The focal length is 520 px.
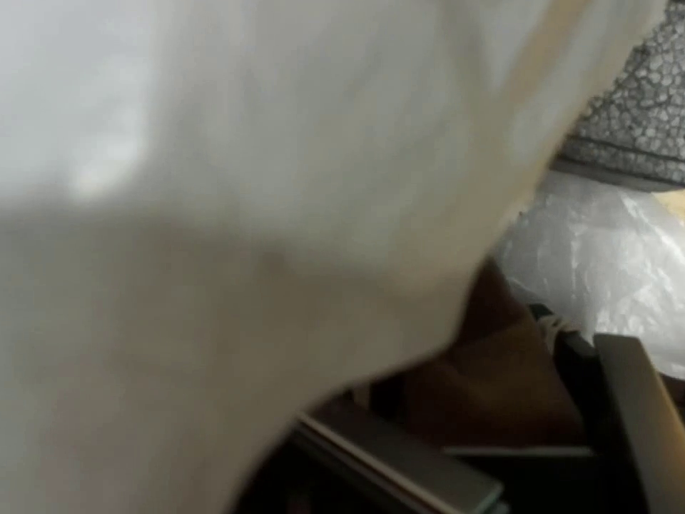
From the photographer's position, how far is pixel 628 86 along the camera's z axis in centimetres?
13.4

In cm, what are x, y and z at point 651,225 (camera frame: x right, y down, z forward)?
(9.6, -1.0, 16.0)

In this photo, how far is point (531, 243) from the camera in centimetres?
16.7

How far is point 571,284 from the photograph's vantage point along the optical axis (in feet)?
0.55

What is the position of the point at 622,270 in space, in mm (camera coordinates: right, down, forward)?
(89, 4, 164)

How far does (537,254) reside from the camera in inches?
6.57

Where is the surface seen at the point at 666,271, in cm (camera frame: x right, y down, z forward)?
(10.2, 0.5, 16.2)

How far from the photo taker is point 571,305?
0.545ft

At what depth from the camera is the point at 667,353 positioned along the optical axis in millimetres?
164

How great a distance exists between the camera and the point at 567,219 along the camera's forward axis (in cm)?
16.5

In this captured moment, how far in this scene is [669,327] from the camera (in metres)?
0.16

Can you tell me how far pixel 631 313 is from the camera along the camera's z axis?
16.5cm

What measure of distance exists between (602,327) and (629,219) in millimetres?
35
